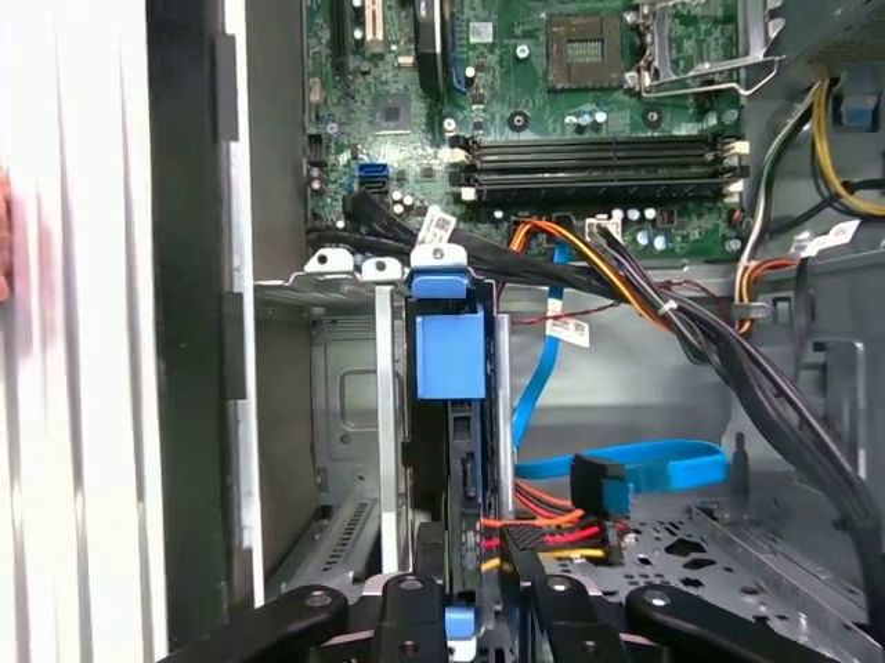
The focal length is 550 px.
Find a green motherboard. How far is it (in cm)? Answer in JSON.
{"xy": [535, 68], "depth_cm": 30.9}
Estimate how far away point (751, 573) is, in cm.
24.4
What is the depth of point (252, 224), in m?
0.164
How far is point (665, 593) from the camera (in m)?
0.109
